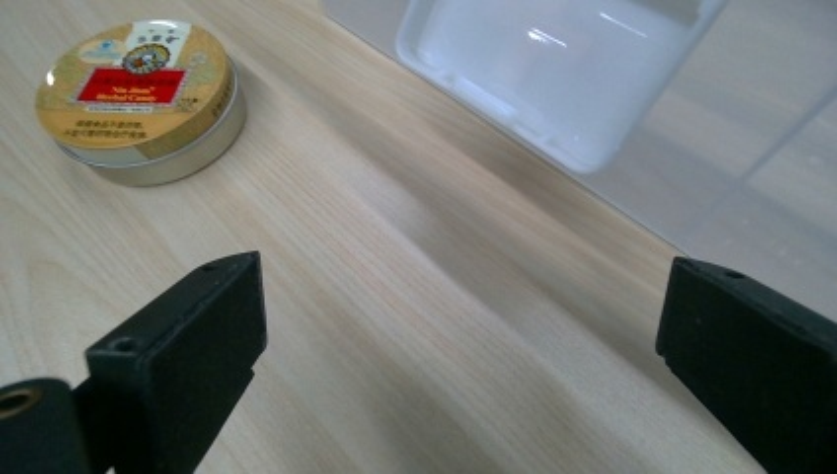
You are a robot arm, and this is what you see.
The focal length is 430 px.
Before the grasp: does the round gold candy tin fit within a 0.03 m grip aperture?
no
